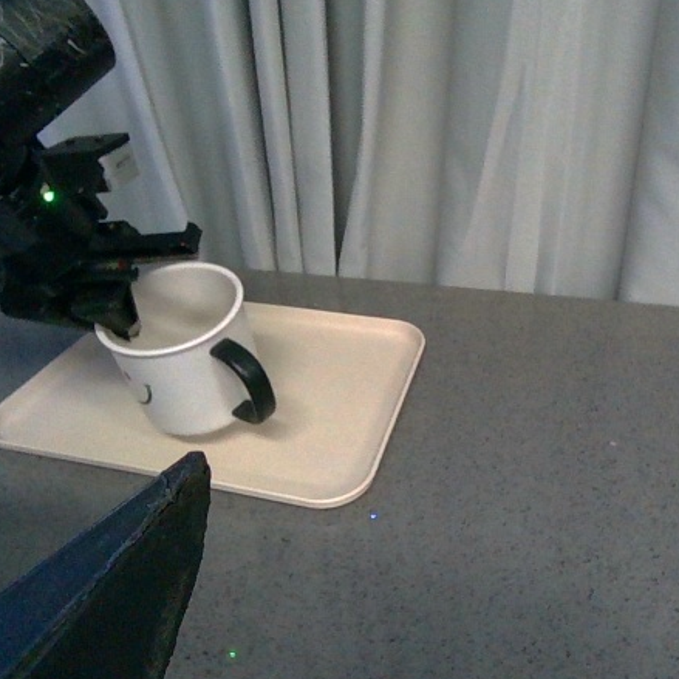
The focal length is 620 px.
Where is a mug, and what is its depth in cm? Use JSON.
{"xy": [189, 367], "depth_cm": 39.4}
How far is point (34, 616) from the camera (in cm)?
6.4
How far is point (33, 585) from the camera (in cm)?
6.8
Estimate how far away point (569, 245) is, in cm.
62.7
